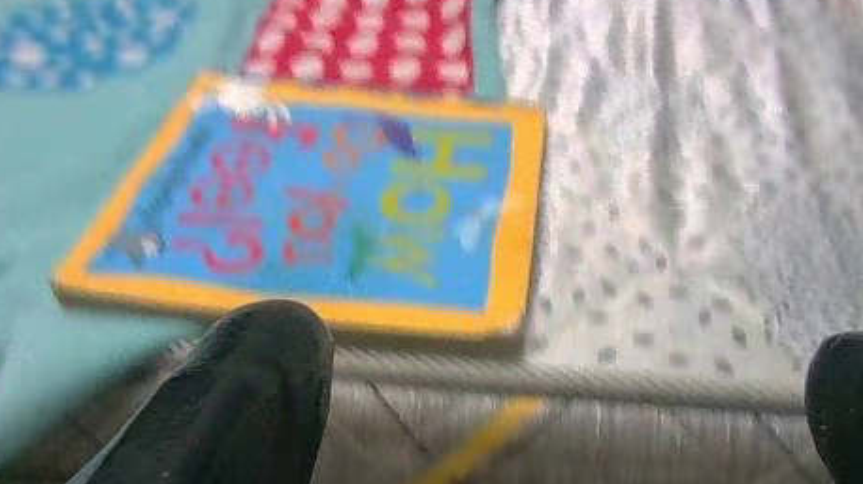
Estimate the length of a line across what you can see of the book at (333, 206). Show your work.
Physical size ≈ 18.9 cm
Edges: (120, 185), (534, 227)
Apparent size = √((534 − 120)² + (227 − 185)²) = 416 px
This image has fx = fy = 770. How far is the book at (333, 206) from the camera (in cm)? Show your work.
Distance = focal length × physical size / apparent size = 770 × 18.9 / 416 = 35.0 cm
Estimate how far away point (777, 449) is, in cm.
29.1
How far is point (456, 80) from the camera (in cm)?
43.0
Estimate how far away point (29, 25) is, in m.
0.47
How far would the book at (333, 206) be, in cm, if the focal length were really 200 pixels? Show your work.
Distance = focal length × physical size / apparent size = 200 × 18.9 / 416 = 9.1 cm
